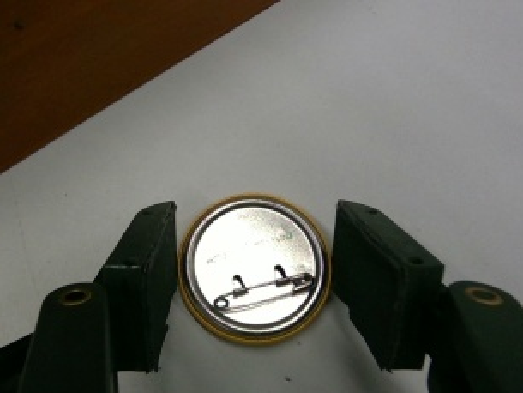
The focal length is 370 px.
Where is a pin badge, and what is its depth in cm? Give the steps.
Position in the image: (254, 266)
Opposite edges: (255, 194), (255, 344)
Apparent size = 344 - 194 = 150 px
Real size: about 3.8 cm
Distance = focal length * real size / apparent size = 370 * 3.8 / 150 = 9.4 cm
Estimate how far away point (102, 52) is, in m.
0.12
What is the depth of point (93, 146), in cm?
12.8
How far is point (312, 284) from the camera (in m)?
0.09
